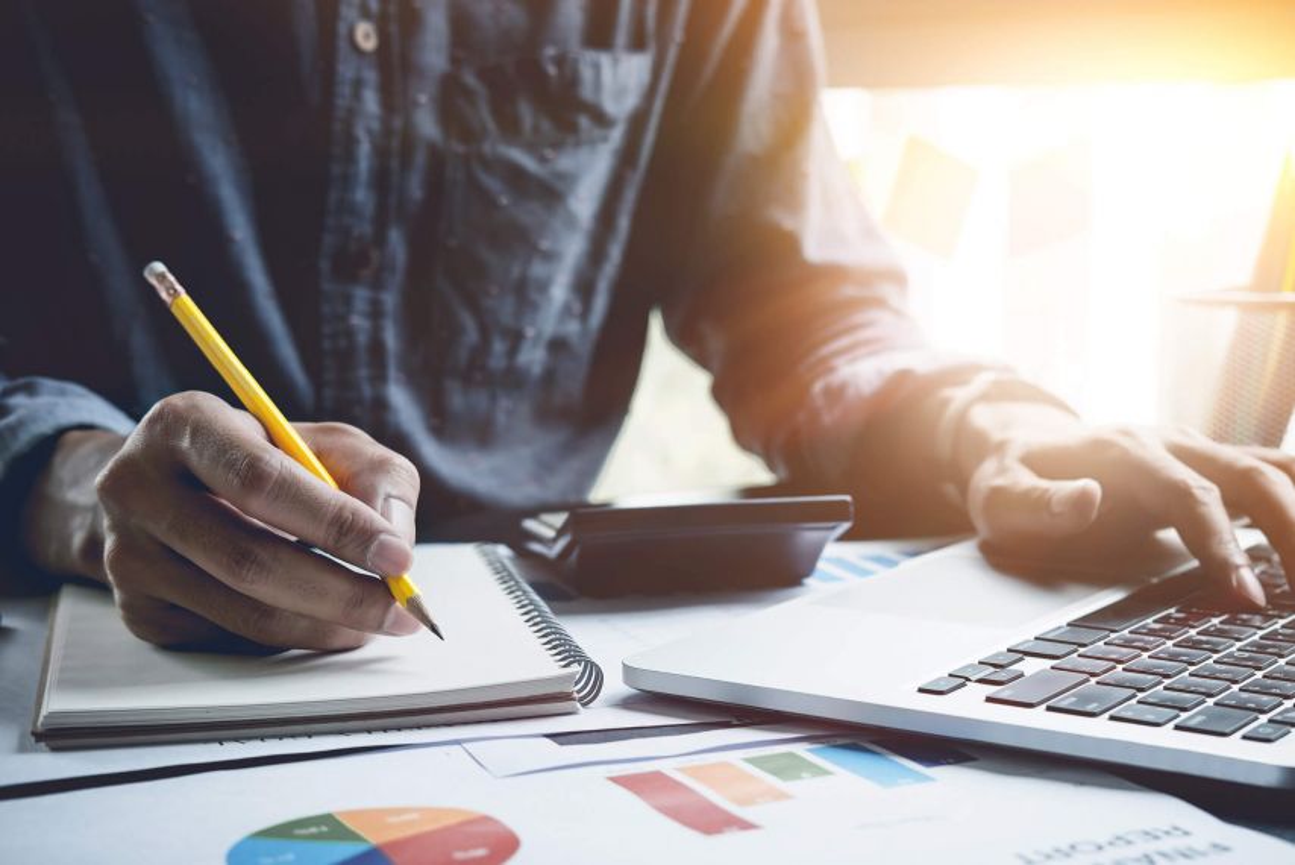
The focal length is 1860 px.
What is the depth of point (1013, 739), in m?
0.551
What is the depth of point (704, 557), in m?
0.761
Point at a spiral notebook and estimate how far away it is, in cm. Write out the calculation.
Position in the image: (320, 686)
Endpoints: (43, 695), (575, 645)
Size in the image = sqrt((575 - 43)^2 + (695 - 645)^2) = 534 px
Real size ≈ 17.2 cm
Depth = focal length * real size / size in the image = 1860 * 17.2 / 534 = 59.9 cm
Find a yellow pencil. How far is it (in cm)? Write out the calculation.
Position in the image: (263, 410)
Endpoints: (150, 264), (445, 638)
Size in the image = sqrt((445 - 150)^2 + (638 - 264)^2) = 476 px
Real size ≈ 16.3 cm
Depth = focal length * real size / size in the image = 1860 * 16.3 / 476 = 63.7 cm
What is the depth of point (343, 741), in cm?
56.8
